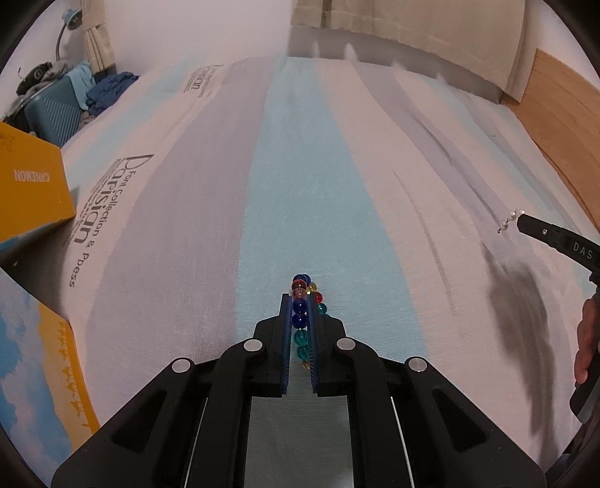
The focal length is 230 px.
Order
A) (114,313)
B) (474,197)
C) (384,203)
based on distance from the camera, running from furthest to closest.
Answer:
1. (474,197)
2. (384,203)
3. (114,313)

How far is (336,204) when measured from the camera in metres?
0.245

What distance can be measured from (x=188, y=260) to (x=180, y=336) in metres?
0.070

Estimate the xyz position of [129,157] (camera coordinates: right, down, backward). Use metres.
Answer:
(-0.306, -0.162, -0.311)

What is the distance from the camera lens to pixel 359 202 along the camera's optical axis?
0.821 ft

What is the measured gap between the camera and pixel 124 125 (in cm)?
40.5

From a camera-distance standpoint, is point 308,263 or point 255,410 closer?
point 255,410

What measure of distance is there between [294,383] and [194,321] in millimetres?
87

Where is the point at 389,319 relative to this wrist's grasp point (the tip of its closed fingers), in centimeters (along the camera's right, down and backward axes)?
(7.2, 2.3, -3.6)

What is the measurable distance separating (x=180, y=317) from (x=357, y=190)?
22.8 centimetres

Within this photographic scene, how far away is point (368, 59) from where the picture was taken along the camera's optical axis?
721 millimetres

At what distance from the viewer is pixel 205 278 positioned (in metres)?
0.182

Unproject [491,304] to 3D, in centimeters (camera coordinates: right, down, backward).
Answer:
(20.0, 6.0, -17.2)

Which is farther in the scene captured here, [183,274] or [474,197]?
[474,197]

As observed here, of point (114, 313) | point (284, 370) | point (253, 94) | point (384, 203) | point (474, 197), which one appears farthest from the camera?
point (253, 94)

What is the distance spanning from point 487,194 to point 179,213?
467mm

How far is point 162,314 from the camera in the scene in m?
0.159

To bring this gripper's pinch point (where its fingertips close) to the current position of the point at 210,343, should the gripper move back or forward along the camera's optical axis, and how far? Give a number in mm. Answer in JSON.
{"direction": "forward", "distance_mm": 19}

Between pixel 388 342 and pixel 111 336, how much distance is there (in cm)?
23.0

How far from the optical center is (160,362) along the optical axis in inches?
5.31

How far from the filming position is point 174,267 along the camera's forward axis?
7.31 inches

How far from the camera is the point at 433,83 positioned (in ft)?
2.169

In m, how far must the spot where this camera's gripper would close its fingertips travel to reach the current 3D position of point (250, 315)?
0.053

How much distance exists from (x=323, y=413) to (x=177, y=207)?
243 millimetres

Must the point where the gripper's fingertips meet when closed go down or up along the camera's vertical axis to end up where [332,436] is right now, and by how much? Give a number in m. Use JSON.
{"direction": "down", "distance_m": 0.092}

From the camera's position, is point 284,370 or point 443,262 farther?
point 443,262

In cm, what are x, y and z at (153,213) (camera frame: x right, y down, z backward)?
(-16.7, -3.8, -22.5)
